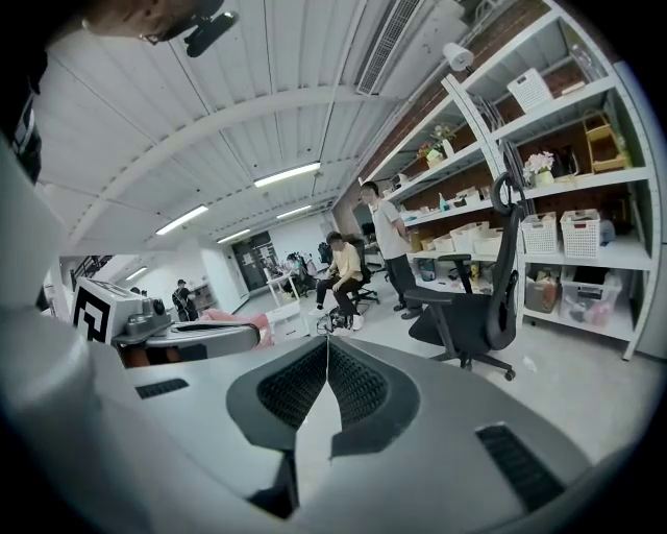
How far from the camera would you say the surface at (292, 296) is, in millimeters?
About 4267mm
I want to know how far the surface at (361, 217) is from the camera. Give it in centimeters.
About 373.5cm
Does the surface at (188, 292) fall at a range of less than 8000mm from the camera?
Yep
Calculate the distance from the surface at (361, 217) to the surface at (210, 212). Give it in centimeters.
About 378.8cm
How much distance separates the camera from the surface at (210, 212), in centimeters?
About 327.8cm
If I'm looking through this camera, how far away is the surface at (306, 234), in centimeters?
About 569.1cm
